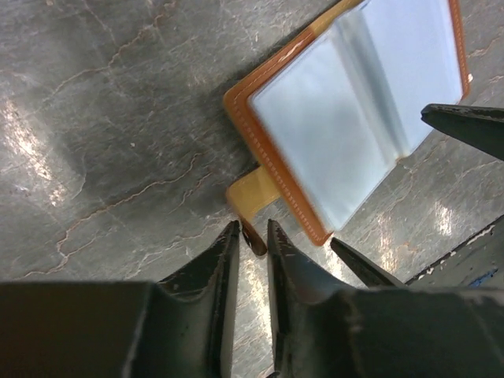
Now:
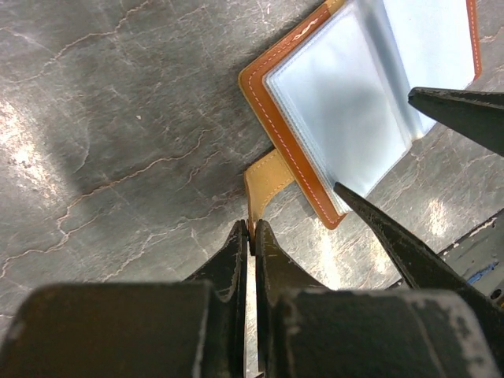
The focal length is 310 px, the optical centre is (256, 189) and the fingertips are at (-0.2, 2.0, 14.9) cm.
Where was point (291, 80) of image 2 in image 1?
[276, 100]
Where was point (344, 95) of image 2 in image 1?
[326, 115]
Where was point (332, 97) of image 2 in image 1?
[315, 116]
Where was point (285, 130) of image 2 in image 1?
[270, 148]
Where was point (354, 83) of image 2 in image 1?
[336, 104]
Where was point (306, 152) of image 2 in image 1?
[291, 170]
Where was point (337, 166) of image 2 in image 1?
[321, 186]
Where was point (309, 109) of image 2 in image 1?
[293, 129]
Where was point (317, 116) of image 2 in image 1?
[301, 136]
